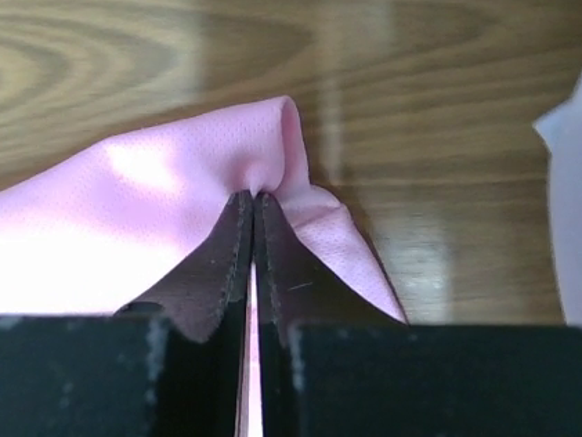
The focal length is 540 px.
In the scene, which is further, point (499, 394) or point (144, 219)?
point (144, 219)

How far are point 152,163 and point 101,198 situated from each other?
0.078 ft

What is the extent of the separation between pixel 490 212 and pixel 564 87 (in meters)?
0.037

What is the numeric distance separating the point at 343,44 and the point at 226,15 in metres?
0.030

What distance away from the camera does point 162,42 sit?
13.3 cm

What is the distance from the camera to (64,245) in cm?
17.7

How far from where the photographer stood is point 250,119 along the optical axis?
137 millimetres

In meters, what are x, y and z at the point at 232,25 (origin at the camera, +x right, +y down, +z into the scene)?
(-0.014, -0.048, 0.131)

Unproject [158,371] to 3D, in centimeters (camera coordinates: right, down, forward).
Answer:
(-1.0, 1.1, 4.1)

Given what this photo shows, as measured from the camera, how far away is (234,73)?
0.448 ft

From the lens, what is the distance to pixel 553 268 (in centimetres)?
16.1

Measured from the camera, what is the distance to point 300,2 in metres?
0.129

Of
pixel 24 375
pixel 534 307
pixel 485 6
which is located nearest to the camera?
pixel 24 375

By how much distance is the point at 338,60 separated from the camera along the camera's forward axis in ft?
0.442

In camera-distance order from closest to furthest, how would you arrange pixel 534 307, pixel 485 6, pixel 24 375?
pixel 24 375 → pixel 485 6 → pixel 534 307

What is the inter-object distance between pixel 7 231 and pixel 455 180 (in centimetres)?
13.7

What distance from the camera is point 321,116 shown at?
0.463ft

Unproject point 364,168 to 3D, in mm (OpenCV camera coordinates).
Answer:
(20, -14, 147)

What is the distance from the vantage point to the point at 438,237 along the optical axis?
0.512 ft

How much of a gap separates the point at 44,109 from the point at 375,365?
13.0 centimetres

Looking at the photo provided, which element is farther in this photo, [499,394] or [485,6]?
[485,6]

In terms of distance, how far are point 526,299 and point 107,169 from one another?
0.128 m
